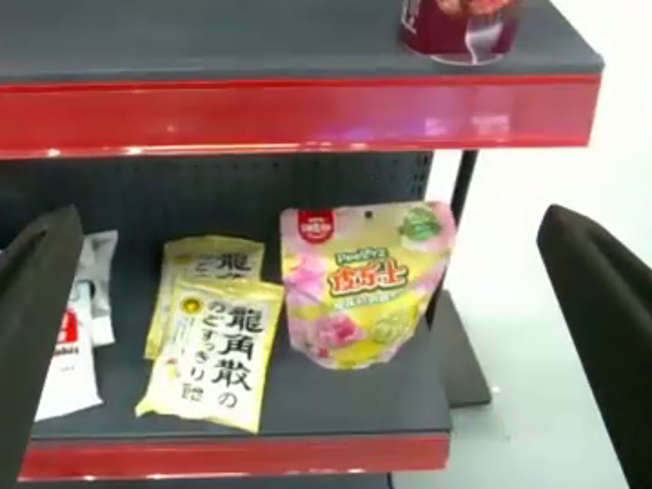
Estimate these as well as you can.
The distance between the camera and the spot at pixel <562, 435> comes out to 120.6 centimeters.
Relative to the camera, the spot at pixel <267, 360> sits at a depth of 68.4 centimeters.
Measured from the camera, the spot at pixel <224, 400> is 62.8 centimeters away.
The range from the camera to the spot at pixel <104, 173> is 73.5 centimeters.
